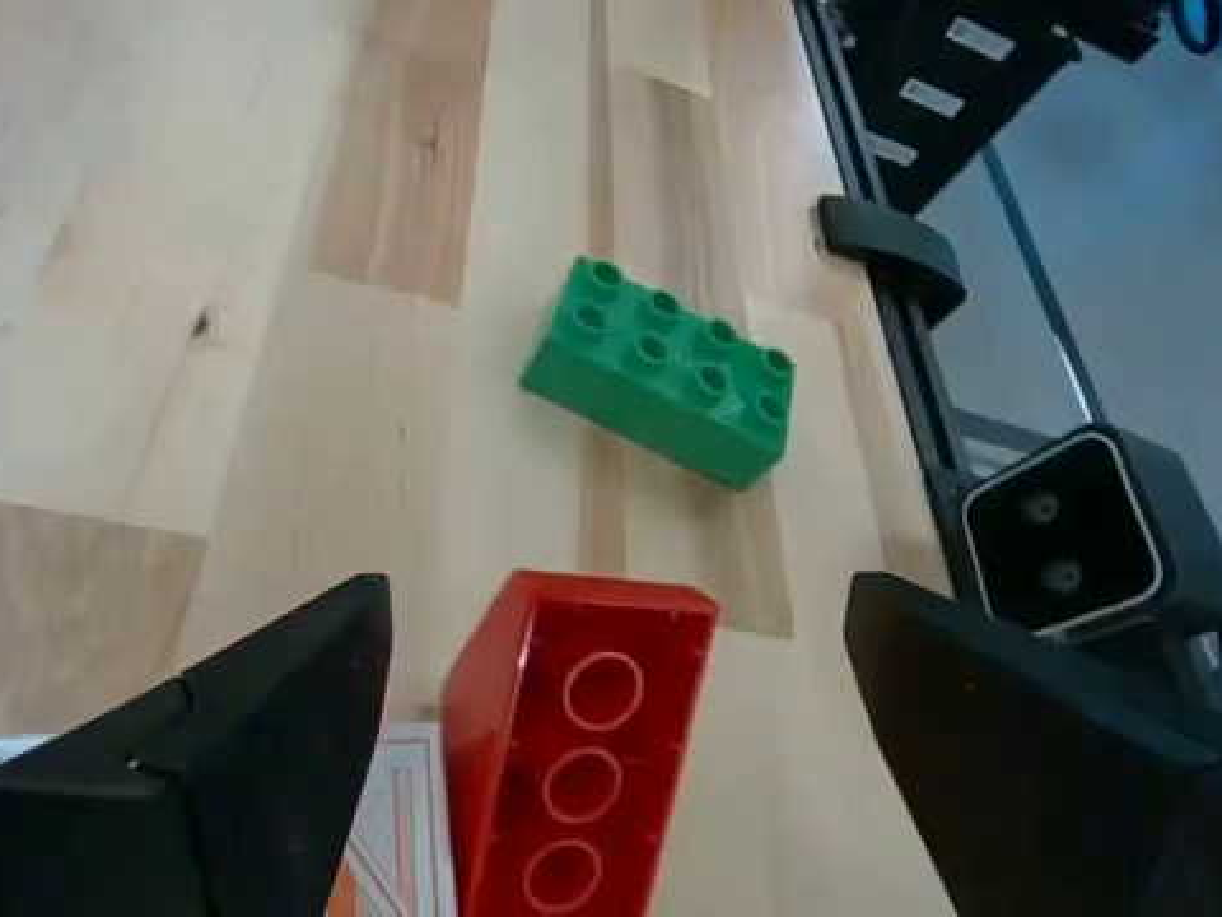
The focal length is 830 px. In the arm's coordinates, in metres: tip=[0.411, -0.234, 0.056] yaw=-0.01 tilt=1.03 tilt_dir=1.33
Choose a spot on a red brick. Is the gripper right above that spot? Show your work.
Red brick: pixel (576, 742)
Going straight down, the gripper lands at: (584, 659)
Gap right in the picture ≈ 0.003 m
Gap up in the picture ≈ -0.009 m
Picture right, in the arm's axes = (cos(yaw), sin(yaw)) = (cos(-0.01), sin(-0.01)) = (1.000, -0.010)
Picture up, in the arm's axes = (-sin(yaw), cos(yaw)) = (0.010, 1.000)
Move = gap right × picture right + gap up × picture up = 0.003 × (1.000, -0.010) + (-0.009) × (0.010, 1.000) = (0.003, -0.009) m
Goal = tip + move = (0.411, -0.234) + (0.003, -0.009) = (0.414, -0.243) m
Length of the move = √(0.003² + (-0.009)²) = 0.009 m
Lined up (within 0.02 m)? 0.009 < 0.02, so yes
